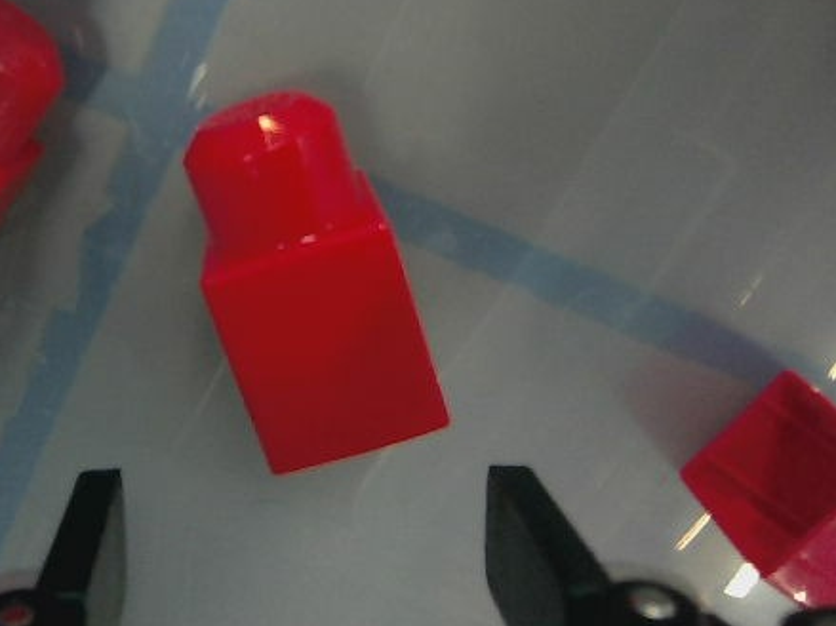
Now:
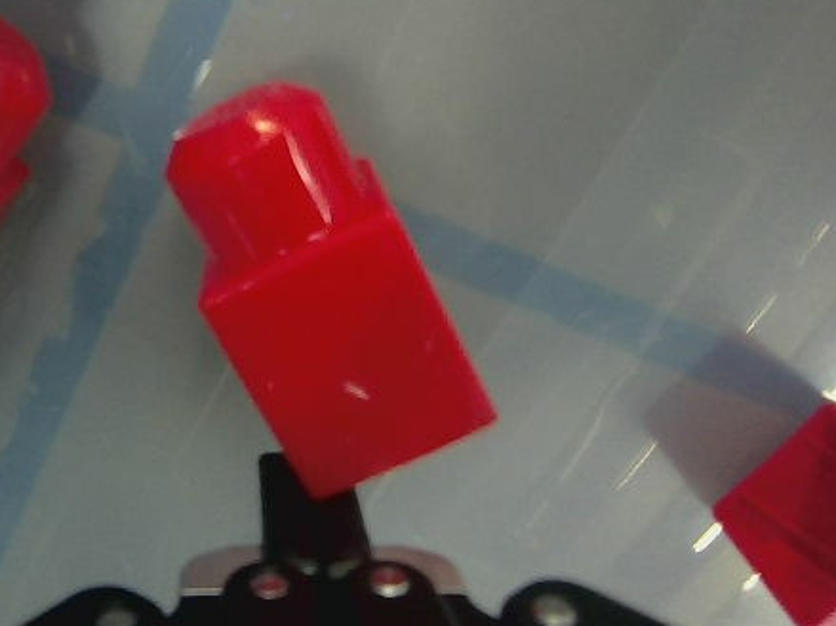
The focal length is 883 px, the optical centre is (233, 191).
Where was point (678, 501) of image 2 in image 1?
[650, 465]
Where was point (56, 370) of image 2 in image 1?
[64, 342]
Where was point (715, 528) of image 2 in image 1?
[682, 488]
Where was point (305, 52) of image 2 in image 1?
[298, 42]
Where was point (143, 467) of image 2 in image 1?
[146, 435]
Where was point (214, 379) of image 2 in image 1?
[212, 351]
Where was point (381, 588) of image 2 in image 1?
on the gripper
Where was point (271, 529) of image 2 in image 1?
on the gripper
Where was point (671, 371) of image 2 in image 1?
[641, 344]
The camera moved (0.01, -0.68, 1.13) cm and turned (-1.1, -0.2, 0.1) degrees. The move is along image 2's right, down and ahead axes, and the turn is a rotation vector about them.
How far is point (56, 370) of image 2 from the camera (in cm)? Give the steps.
Match in image 1: (64, 342)
Lens distortion: small
With the camera's turn undone = (64, 342) rotated by (1.1, 0.2, -0.1) degrees = (68, 325)
Shift in y = 325 - 370 = -45 px
Pixels from centre = 325 - 191 = 134 px
Depth = (focal length * move down - pixels from centre * move ahead) / shift = (883 * (-0.68) - 134 * 1.13) / (-45) = (-600.44 - 151.42) / (-45) = -751.86 / (-45) = 16.7 cm
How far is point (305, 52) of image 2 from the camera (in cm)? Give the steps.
Match in image 1: (298, 42)
Lens distortion: small
With the camera's turn undone = (298, 42) rotated by (1.1, 0.2, -0.1) degrees = (301, 24)
Shift in y = 24 - 52 = -28 px
Pixels from centre = 24 - 191 = -167 px
Depth = (focal length * move down - pixels from centre * move ahead) / shift = (883 * (-0.68) - (-167) * 1.13) / (-28) = (-600.44 - (-188.71)) / (-28) = -411.73 / (-28) = 14.7 cm
